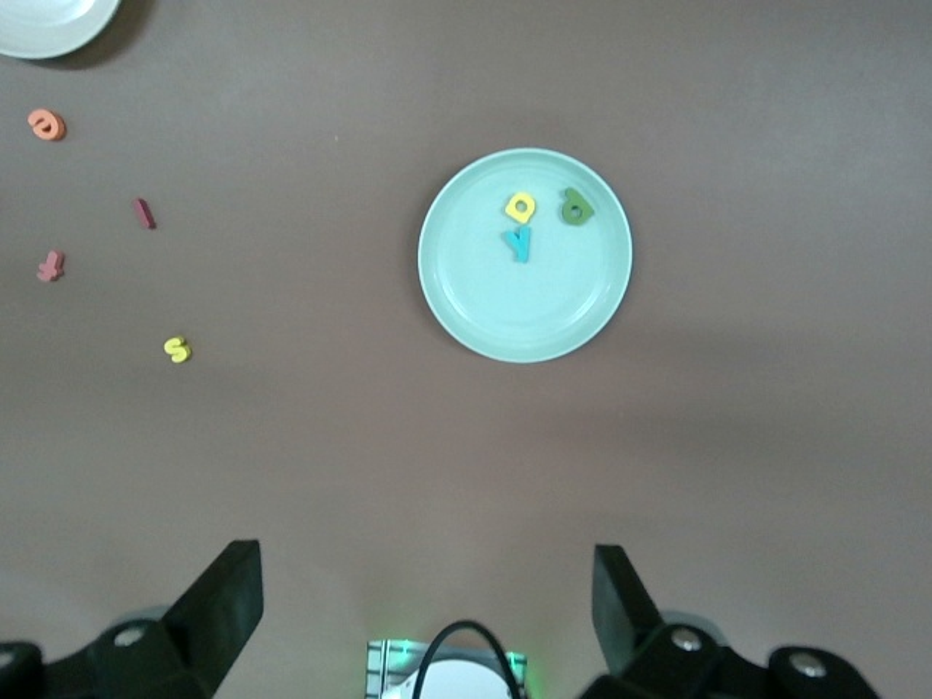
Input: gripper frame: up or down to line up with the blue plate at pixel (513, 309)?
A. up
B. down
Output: A
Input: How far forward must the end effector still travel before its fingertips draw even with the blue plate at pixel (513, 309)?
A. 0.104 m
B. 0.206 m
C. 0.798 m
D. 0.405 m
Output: D
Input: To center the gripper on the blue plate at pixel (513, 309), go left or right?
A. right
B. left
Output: A
